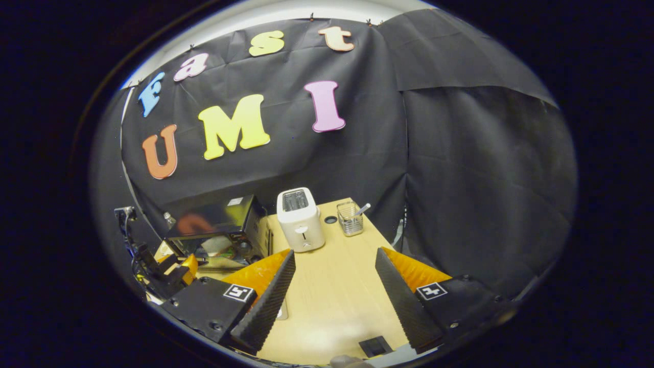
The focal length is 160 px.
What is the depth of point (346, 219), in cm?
54.5
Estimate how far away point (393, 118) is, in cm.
81.4
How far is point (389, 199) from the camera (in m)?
1.02
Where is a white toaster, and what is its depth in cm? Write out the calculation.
Location: (298, 211)
Opposite edges: (279, 224), (319, 215)
Apparent size = √((319 - 279)² + (224 - 215)²) = 41 px
Physical size ≈ 12.0 cm
Depth = focal length · physical size / apparent size = 160 · 12.0 / 41 = 46.8 cm
